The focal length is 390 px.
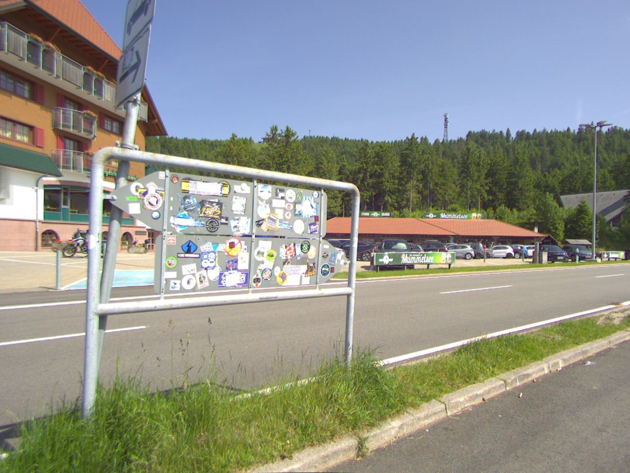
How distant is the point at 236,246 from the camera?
2526 mm

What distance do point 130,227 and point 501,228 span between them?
72.5 meters

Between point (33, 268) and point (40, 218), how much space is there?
1412 centimetres

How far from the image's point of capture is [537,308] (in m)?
8.48

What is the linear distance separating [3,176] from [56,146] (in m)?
5.84

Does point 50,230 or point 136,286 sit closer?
point 136,286

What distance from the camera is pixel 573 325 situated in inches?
241

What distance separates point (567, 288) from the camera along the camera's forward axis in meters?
12.2

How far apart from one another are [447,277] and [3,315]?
1339cm

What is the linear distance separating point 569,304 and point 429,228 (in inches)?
2291

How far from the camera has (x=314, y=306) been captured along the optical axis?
8.38m

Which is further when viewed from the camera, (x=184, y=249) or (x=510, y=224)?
(x=510, y=224)

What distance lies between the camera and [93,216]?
203 cm

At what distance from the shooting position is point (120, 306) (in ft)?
25.7

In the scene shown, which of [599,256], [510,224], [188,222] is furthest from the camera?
[510,224]

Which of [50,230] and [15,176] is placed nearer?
[15,176]

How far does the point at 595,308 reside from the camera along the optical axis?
8.47 m

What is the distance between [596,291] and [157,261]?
13089mm

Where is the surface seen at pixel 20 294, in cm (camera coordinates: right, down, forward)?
(-709, 135, 923)

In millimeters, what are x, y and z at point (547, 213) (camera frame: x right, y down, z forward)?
(43606, -4126, 73116)

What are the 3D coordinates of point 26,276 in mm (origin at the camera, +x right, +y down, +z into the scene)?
(-9202, 1232, 12250)

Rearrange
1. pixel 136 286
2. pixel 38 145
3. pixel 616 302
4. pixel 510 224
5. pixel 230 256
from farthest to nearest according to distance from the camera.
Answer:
pixel 510 224, pixel 38 145, pixel 136 286, pixel 616 302, pixel 230 256

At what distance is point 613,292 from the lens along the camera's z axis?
11259 mm
